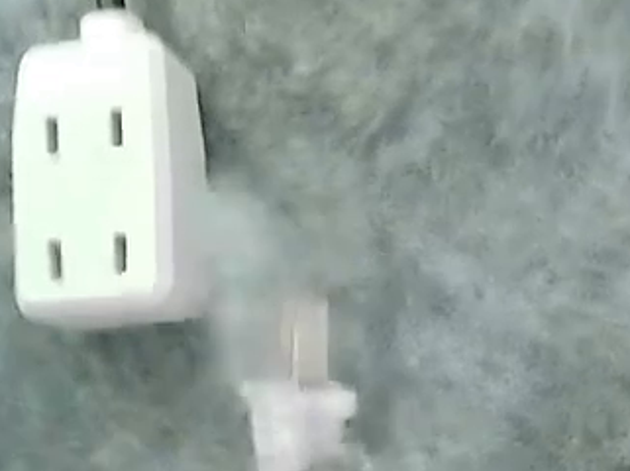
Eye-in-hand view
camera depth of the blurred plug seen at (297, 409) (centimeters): 16.4
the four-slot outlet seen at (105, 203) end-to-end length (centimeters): 5.9
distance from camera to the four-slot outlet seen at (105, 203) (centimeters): 15.3
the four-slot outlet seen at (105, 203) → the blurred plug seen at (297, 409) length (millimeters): 49
